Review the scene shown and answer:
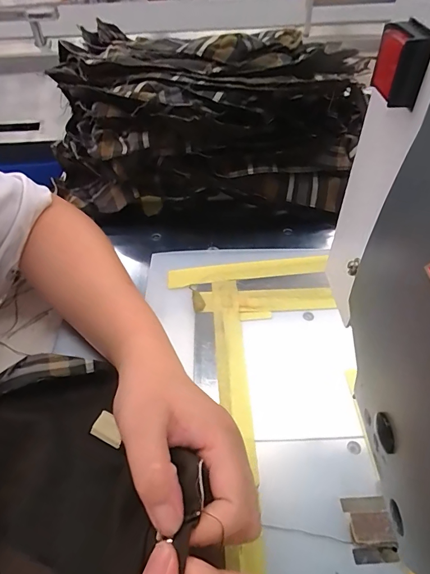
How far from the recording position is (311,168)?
417 mm

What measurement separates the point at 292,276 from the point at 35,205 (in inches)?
9.68

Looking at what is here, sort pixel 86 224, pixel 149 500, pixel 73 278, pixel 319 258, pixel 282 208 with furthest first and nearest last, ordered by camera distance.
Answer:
pixel 282 208
pixel 319 258
pixel 86 224
pixel 73 278
pixel 149 500

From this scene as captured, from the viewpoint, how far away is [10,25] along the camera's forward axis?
987 mm

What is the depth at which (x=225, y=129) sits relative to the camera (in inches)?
13.78

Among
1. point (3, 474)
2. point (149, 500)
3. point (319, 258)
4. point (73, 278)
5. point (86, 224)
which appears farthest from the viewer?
point (319, 258)

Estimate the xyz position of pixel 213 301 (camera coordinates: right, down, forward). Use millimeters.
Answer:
(-2, 13, 350)

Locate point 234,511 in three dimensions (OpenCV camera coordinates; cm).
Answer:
(0.9, 10.5, 17.5)

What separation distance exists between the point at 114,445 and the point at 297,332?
175 mm

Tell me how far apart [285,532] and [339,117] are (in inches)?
16.03

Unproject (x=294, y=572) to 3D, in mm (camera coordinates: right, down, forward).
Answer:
(46, 164, 215)

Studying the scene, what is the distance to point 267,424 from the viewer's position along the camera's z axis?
0.273m

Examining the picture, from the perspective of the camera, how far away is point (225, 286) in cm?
35.9

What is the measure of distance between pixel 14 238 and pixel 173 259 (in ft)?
0.489

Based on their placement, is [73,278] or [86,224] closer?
[73,278]

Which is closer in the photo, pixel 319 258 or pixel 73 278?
pixel 73 278

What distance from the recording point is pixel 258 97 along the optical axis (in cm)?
36.7

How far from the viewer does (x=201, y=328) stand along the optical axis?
331mm

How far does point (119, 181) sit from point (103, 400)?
0.247 metres

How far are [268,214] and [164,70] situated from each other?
19.2 centimetres

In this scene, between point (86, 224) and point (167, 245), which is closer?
point (86, 224)

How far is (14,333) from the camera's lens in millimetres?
345

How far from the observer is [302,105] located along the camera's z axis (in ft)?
1.296
